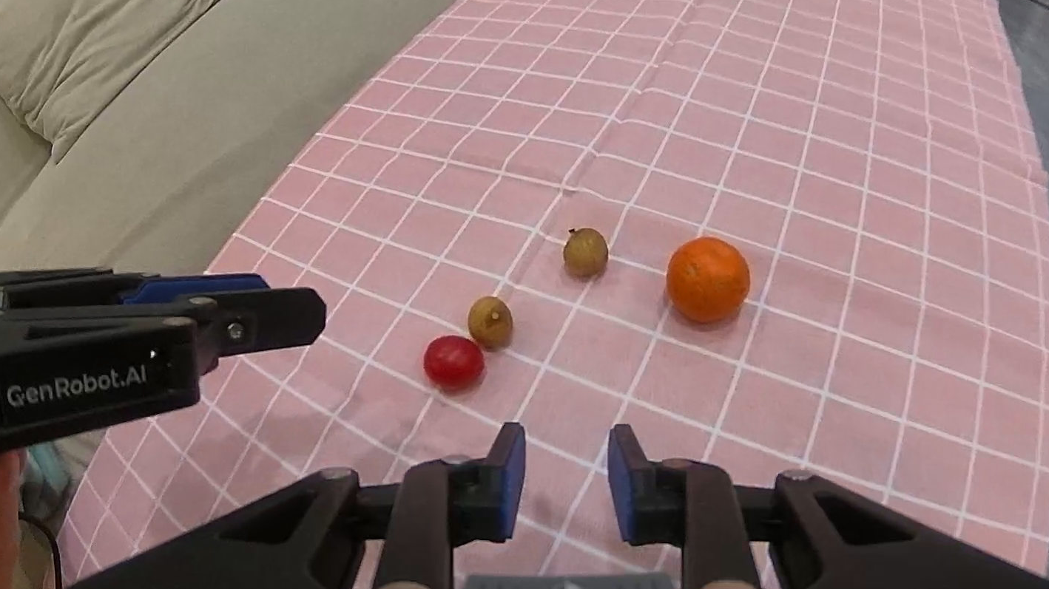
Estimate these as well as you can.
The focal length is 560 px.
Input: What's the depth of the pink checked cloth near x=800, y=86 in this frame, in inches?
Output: about 15.3in
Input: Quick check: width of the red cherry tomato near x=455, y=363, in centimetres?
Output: about 3.1cm
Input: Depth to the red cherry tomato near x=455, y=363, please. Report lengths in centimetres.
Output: about 27.3cm
